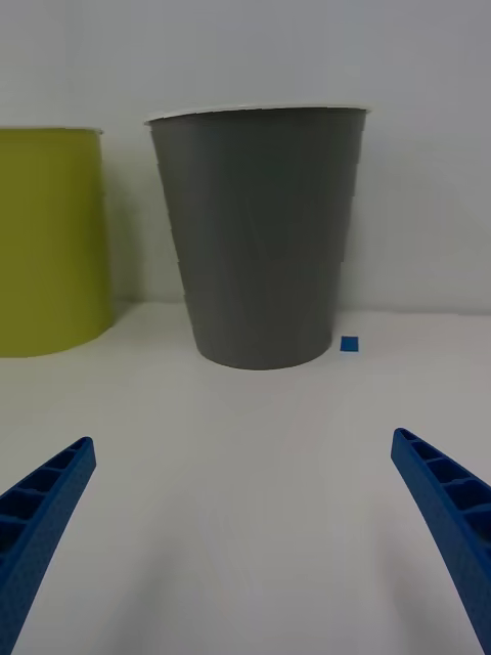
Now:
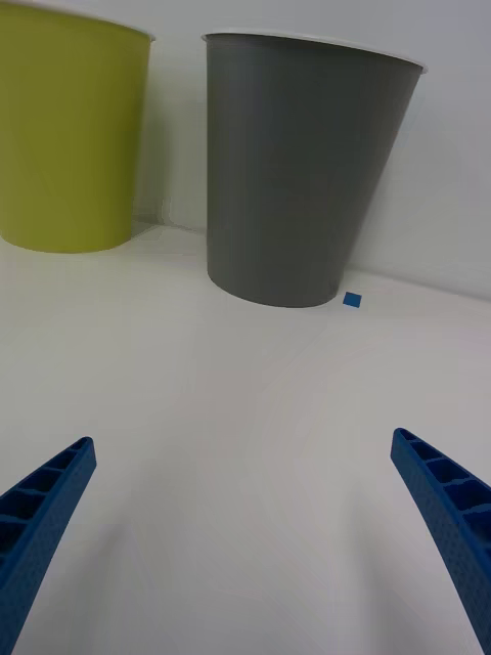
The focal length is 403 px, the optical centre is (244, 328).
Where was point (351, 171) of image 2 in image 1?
[318, 221]
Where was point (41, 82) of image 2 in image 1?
out of view
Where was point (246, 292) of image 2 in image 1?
[237, 360]
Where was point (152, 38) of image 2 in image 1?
[100, 131]
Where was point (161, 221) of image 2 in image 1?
[143, 299]
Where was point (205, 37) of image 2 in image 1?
[148, 123]
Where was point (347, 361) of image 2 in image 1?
[357, 417]
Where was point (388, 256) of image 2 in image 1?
[376, 290]
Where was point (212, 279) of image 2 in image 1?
[201, 352]
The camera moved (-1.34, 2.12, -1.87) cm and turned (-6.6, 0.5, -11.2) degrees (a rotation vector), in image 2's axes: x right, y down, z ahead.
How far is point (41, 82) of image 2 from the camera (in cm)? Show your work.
Same point in image 1: out of view, so can't triangulate
Depth ≈ 36.4 cm
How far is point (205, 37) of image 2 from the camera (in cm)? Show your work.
Same point in image 1: (148, 123)
Lens distortion: small
With the camera's turn undone = (148, 123) rotated by (6.6, -0.5, 11.2) degrees = (187, 44)
Disparity in x = 187 - 205 = -18 px
Pixels from centre = 187 - 244 = -57 px
Depth = (focal length · move right - pixels from centre · move ahead) / disparity = (403 · (-1.34) - (-57) · (-1.87)) / (-18) = (-540.02 - 106.59) / (-18) = -646.61 / (-18) = 35.9 cm
